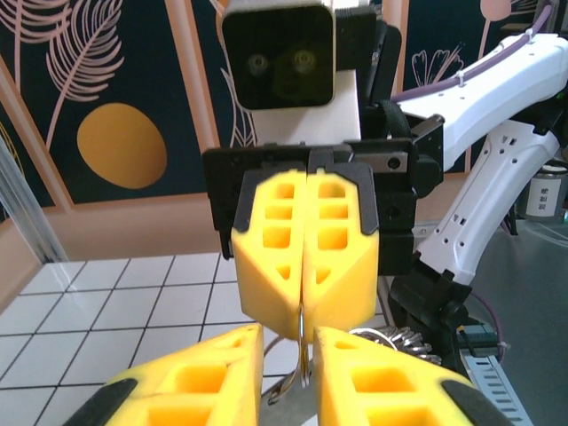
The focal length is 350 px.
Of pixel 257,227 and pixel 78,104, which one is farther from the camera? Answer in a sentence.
Pixel 78,104 is farther.
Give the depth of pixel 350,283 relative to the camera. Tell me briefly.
Estimated at 10.8 centimeters.
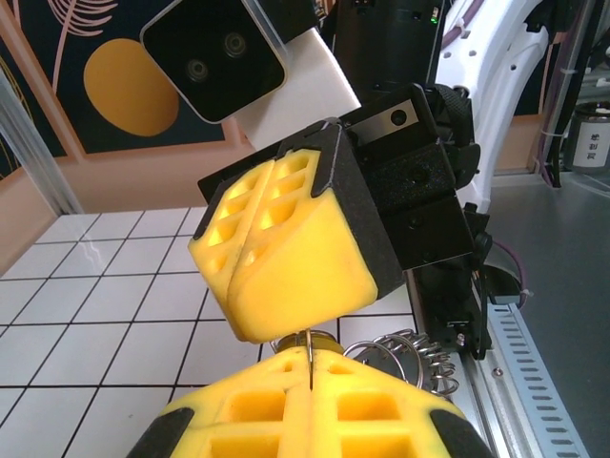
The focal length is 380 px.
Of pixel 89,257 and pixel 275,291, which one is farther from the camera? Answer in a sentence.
Pixel 89,257 is farther.
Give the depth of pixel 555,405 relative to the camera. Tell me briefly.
Estimated at 38.6 centimeters.
